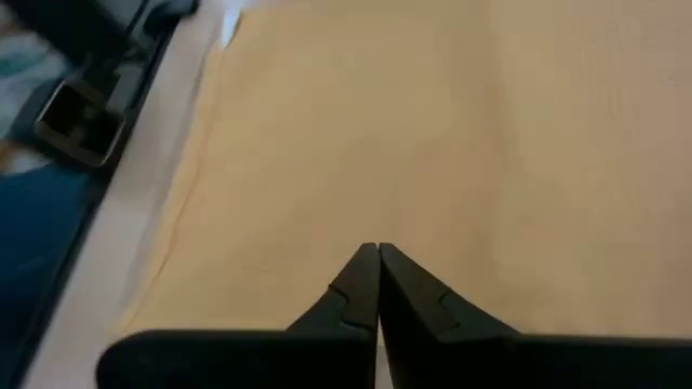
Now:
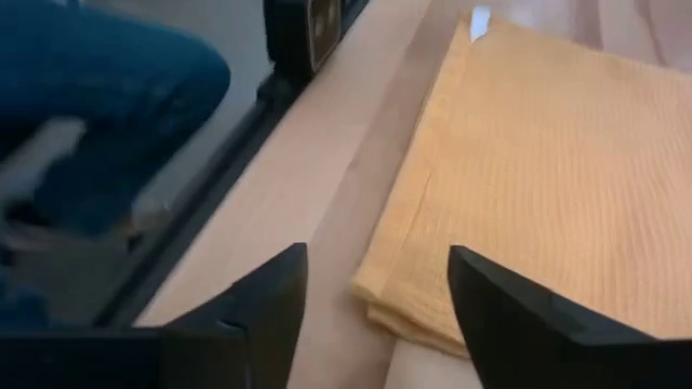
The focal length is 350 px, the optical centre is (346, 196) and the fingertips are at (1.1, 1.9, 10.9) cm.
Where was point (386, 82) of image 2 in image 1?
[171, 137]
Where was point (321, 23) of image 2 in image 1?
[82, 126]
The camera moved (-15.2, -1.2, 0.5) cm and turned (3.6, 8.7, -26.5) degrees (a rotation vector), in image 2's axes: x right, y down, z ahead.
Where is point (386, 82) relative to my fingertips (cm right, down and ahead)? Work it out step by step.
Same point in image 1: (171, 137)
Lens distortion: small
Without the rotation = (171, 137) rotated by (-3.6, -8.7, 26.5) degrees = (149, 66)
Shift in x = 149 - 386 = -237 px
Pixels from centre = 149 - 346 = -197 px
Depth = (focal length * move right - pixels from centre * move ahead) / shift = (350 * (-15.2) - (-197) * 0.5) / (-237) = (-5320 - (-98.5)) / (-237) = -5221.5 / (-237) = 22.0 cm
Right of the camera = (x - centre x) * depth / focal length = (386 - 346) * 22.0 / 350 = 2.5 cm
Down from the camera = (y - centre y) * depth / focal length = (82 - 196) * 22.0 / 350 = -7.2 cm
Offset = (right, down, depth) - fingertips = (2.5, -7.2, 22.0) - (1.1, 1.9, 10.9) = (1.4, -9.1, 11.1) cm
Is that point where the fingertips would close? no
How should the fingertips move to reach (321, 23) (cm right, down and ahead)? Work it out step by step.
Same point in image 1: (82, 126)
Lens distortion: small
Without the rotation = (82, 126) rotated by (-3.6, -8.7, 26.5) degrees = (61, 6)
Shift in x = 61 - 321 = -260 px
Pixels from centre = 61 - 346 = -285 px
Depth = (focal length * move right - pixels from centre * move ahead) / shift = (350 * (-15.2) - (-285) * 0.5) / (-260) = (-5320 - (-142.5)) / (-260) = -5177.5 / (-260) = 19.9 cm
Right of the camera = (x - centre x) * depth / focal length = (321 - 346) * 19.9 / 350 = -1.4 cm
Down from the camera = (y - centre y) * depth / focal length = (23 - 196) * 19.9 / 350 = -9.8 cm
Offset = (right, down, depth) - fingertips = (-1.4, -9.8, 19.9) - (1.1, 1.9, 10.9) = (-2.5, -11.7, 9.0) cm
Is that point where the fingertips would close? no
